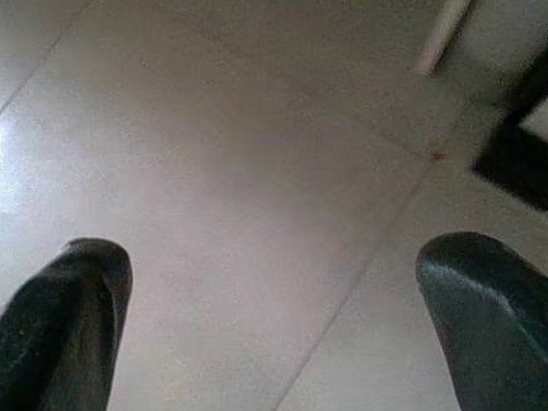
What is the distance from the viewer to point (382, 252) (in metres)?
0.702

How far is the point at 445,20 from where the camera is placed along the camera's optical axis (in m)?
0.630

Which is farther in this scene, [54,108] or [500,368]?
[54,108]

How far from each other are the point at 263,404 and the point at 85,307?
2.079 ft

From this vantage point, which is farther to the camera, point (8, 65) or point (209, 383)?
point (8, 65)

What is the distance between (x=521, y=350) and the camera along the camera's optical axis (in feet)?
0.229

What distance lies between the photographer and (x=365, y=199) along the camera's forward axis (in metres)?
0.723

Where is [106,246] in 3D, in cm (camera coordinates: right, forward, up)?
(-3.1, 9.3, -0.8)

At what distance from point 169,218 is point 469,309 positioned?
0.674 m

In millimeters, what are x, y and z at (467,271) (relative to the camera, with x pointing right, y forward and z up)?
(31, 85, -11)

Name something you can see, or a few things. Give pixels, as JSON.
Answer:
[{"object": "floor tiles", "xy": [214, 144]}]

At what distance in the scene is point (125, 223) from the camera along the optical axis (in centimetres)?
73.4

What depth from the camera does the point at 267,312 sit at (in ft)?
2.255

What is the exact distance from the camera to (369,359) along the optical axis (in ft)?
2.187

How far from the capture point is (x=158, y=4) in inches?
33.87

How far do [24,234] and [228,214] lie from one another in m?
0.302

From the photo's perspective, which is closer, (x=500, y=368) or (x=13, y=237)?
(x=500, y=368)

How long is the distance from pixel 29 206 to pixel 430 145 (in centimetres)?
58.6
